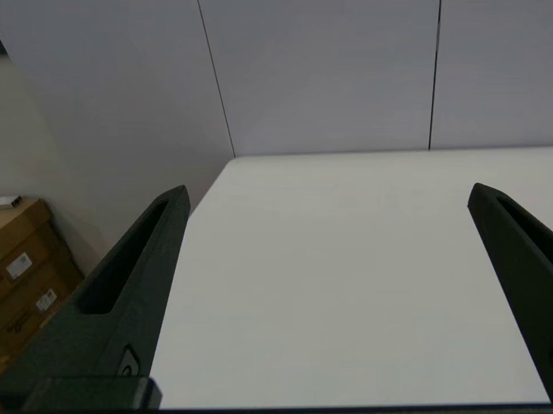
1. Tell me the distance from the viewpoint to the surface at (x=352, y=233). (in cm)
About 52 cm.
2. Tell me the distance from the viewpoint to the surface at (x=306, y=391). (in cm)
About 34 cm.
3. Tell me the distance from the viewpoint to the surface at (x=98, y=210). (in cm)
About 101 cm.
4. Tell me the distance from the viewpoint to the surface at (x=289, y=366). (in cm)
About 37 cm.
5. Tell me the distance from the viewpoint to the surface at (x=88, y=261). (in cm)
About 118 cm.
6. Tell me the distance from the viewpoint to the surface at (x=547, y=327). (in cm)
About 8 cm.
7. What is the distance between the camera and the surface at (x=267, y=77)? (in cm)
About 69 cm.
